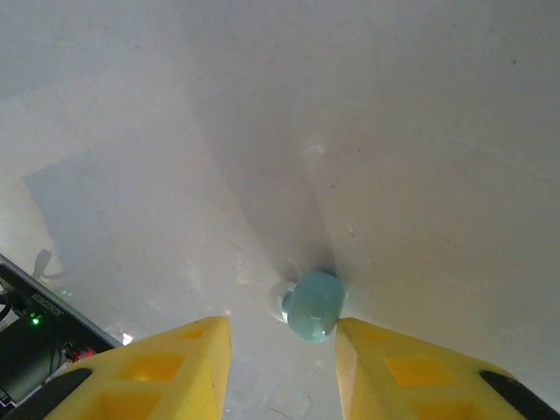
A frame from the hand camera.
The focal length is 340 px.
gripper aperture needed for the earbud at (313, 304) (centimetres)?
The earbud at (313, 304): about 1.8 cm.
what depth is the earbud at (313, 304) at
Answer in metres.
I'd say 0.090 m.
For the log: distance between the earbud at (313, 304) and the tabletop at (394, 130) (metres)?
Approximately 0.049 m.
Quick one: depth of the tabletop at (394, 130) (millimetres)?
Roughly 64 mm.
